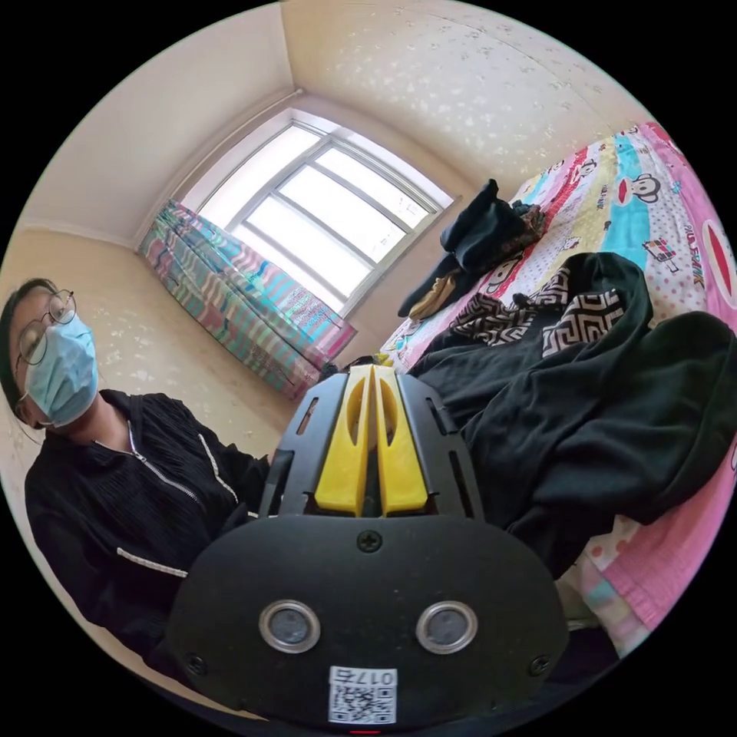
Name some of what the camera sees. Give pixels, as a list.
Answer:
- bedspread (676, 223)

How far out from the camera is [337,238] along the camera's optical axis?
147.9 cm

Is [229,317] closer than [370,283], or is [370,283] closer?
[229,317]

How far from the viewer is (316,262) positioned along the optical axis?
5.022 ft

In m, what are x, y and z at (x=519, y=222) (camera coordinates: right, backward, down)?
(0.421, -0.413, -0.427)

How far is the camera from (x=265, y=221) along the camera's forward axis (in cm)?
141.6

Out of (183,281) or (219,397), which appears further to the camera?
(183,281)

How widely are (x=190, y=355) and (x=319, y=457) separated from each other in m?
1.414

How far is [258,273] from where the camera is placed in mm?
1231

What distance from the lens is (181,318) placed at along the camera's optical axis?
1.196 m

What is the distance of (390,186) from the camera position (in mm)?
1466

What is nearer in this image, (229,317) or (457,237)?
(457,237)

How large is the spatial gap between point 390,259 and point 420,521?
170.5 centimetres

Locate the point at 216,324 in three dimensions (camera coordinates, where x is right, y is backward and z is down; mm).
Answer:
(-1120, -1344, -390)

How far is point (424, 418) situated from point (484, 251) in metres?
0.657

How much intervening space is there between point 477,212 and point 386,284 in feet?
3.211

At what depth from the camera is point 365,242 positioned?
1541 millimetres

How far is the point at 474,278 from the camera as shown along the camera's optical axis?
617 mm
